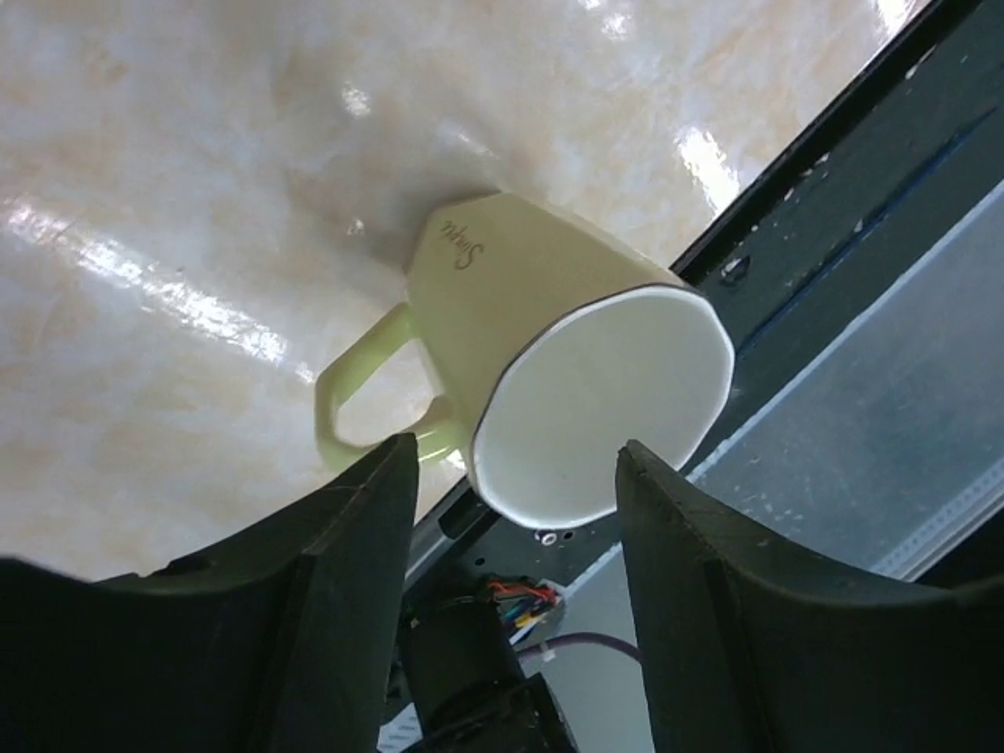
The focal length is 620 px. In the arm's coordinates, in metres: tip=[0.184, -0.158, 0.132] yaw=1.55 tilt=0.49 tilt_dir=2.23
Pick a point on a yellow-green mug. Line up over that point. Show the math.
Yellow-green mug: pixel (499, 325)
Spot straight below the gripper: (499, 433)
Error right in the image ≈ 0.004 m
Error up in the image ≈ 0.025 m
Image right, in the arm's axes = (cos(yaw), sin(yaw)) = (cos(1.55), sin(1.55)) = (0.021, 1.000)
Image up, in the arm's axes = (-sin(yaw), cos(yaw)) = (-1.000, 0.021)
Move = error right × image right + error up × image up = 0.004 × (0.021, 1.000) + 0.025 × (-1.000, 0.021) = (-0.025, 0.005) m
Goal = tip + move = (0.184, -0.158) + (-0.025, 0.005) = (0.159, -0.153) m
Distance to move = √((-0.025)² + 0.005²) = 0.025 m
Lined up before the move (within 0.02 m)? 0.025 ≥ 0.02, so no
